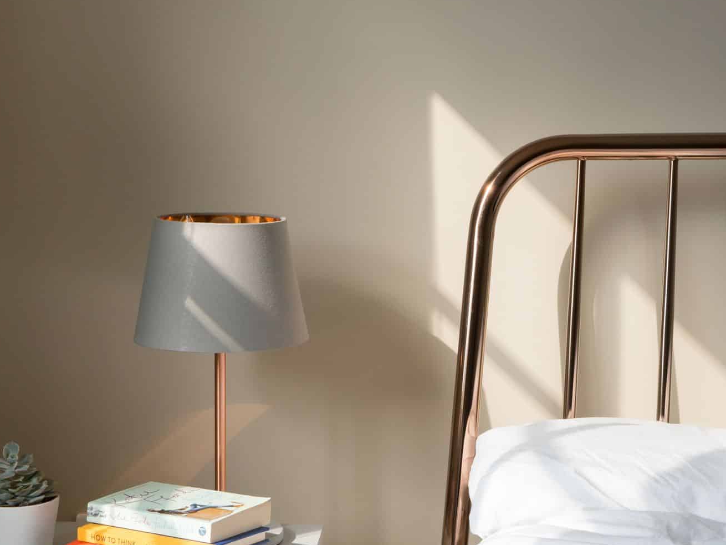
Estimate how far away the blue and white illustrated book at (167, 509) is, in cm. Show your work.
Edge pixels: (89, 502), (266, 526)
Actual size ≈ 25.6 cm
Apparent size = sqrt((266 - 89)^2 + (526 - 502)^2) = 179 px
Focal length ≈ 940 px
Distance = focal length * actual size / apparent size = 940 * 25.6 / 179 = 134.4 cm
